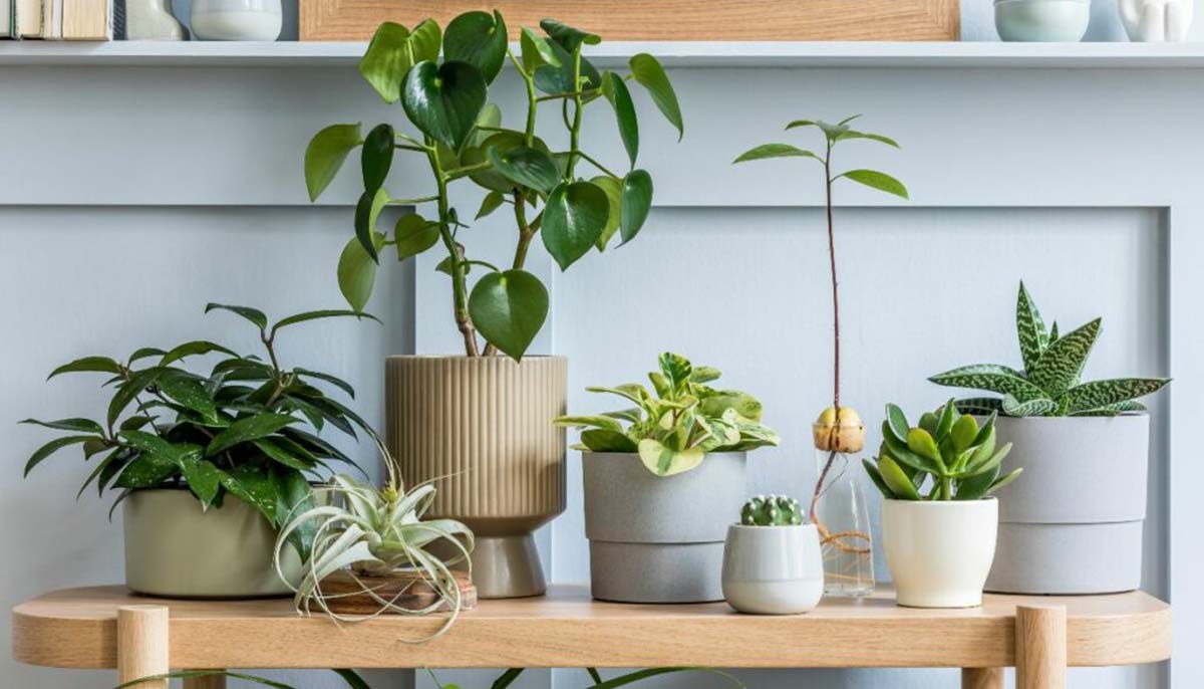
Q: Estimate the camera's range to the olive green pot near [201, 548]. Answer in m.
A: 1.68 m
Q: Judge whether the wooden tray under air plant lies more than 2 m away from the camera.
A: No
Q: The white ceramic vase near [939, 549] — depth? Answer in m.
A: 1.64 m
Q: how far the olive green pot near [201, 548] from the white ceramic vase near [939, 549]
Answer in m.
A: 0.57 m
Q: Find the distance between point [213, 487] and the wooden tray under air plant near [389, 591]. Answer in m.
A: 0.16 m
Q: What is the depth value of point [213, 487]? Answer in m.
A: 1.64 m
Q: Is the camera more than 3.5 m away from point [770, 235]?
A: No
